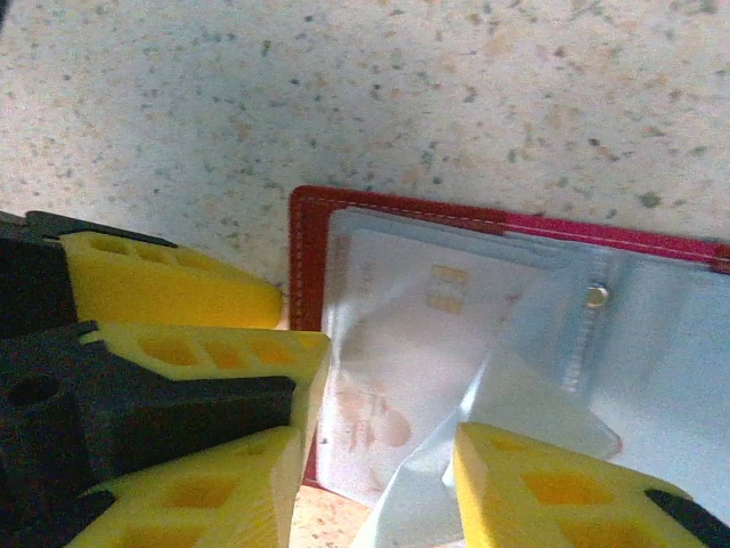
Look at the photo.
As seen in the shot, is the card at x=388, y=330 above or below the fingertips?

above

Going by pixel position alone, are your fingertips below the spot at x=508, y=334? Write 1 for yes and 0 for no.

1

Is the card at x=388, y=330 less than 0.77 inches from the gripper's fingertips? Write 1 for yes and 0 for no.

0

